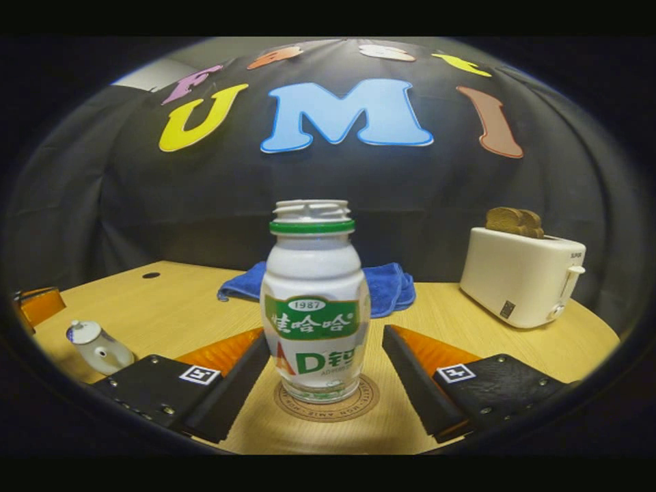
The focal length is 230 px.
For my depth test, please say which of the round coaster at (329, 410) and pixel (473, 336) is the farther object.
Pixel (473, 336).

distance from camera to the worktop at (188, 307)? A rough figure will do. Write numbers in words.
Three hundred eighteen millimetres.

Measure how far the round coaster at (329, 410) and the worktop at (188, 307) are from each other. A rough figure will do. Write numbers in words.
Three hundred nine millimetres.

